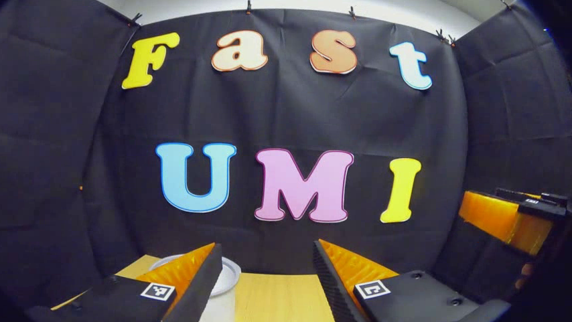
Q: How far is point (x=226, y=96) from me, looking through this camera? (in inches)
A: The camera is separated from point (x=226, y=96) by 22 in.
Q: What depth would a depth sensor at the camera report for point (x=214, y=126)? (in inches)
A: Measured from the camera, point (x=214, y=126) is 22 in away.
Q: Give me the range from the camera to point (x=392, y=33). (in inches)
A: From the look of it, point (x=392, y=33) is 21 in from the camera.
Q: What's the length of the vector from point (x=427, y=94) to point (x=392, y=33)? (in inches)
A: Measured in 3D, the distance from point (x=427, y=94) to point (x=392, y=33) is 10 in.
Q: What is the depth value of point (x=197, y=54)? (in inches)
A: Measured from the camera, point (x=197, y=54) is 21 in away.
Q: Say the depth of point (x=427, y=94). (in inches)
A: Relative to the camera, point (x=427, y=94) sits at a depth of 22 in.
